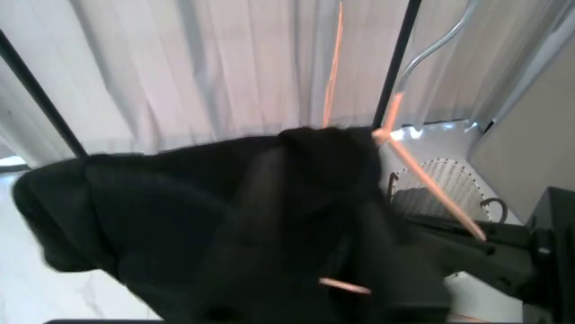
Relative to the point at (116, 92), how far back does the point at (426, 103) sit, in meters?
0.31
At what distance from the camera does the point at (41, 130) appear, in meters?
1.46
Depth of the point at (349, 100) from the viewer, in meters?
1.68
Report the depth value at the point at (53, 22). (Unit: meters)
1.11
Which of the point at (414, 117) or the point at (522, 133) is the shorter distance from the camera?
point at (522, 133)
